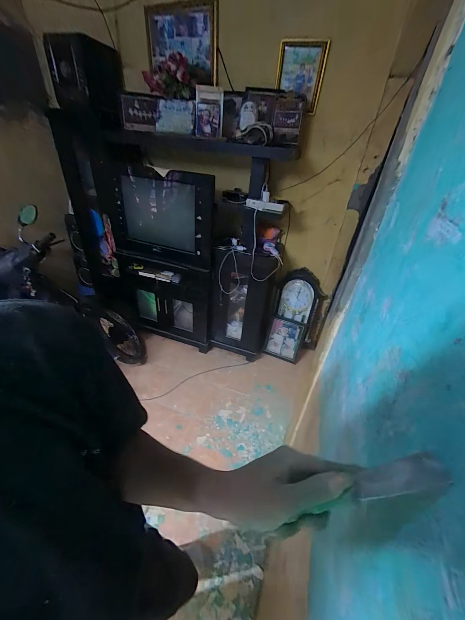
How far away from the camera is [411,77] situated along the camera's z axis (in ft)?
3.772

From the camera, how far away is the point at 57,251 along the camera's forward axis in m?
1.922

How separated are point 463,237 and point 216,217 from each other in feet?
4.763

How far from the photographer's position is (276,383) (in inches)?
73.69

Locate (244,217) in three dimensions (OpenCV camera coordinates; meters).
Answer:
(0.076, -0.568, 1.519)

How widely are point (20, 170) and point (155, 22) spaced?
1.268m

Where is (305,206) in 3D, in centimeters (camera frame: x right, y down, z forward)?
(50.0, -71.1, 168.8)

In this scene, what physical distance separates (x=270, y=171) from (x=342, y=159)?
16.45 inches

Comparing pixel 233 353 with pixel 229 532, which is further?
pixel 233 353

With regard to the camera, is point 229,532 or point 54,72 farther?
point 54,72

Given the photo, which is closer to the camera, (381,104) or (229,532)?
(229,532)

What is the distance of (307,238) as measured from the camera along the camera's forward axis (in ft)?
5.875

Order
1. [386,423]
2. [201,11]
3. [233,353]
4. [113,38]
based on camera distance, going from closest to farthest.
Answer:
[386,423] → [201,11] → [113,38] → [233,353]

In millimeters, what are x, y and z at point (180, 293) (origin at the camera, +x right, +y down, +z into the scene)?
(-380, -121, 1810)

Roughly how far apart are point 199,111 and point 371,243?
1061 mm

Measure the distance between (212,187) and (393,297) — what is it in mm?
1176

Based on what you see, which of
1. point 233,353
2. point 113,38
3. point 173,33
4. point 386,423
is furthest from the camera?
point 233,353

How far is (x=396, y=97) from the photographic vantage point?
1.222m

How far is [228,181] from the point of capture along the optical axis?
5.325ft

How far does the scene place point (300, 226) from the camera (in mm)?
1761

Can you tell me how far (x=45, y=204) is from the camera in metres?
1.817

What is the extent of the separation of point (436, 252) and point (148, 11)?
1.729 m

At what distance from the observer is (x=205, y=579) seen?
1.036m
